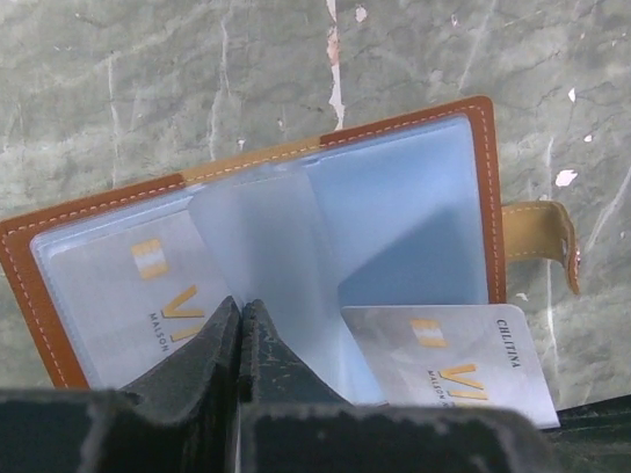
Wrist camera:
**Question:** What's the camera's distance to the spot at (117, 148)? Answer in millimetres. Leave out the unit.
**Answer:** 143

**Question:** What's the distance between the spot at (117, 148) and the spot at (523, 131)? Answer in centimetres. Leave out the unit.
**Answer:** 13.5

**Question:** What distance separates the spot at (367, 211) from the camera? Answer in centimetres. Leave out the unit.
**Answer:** 16.6

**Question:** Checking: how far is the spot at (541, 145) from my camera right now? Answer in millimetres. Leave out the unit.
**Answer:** 184

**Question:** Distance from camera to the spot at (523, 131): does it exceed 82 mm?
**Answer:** yes

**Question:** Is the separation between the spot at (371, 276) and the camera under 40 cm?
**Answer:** yes

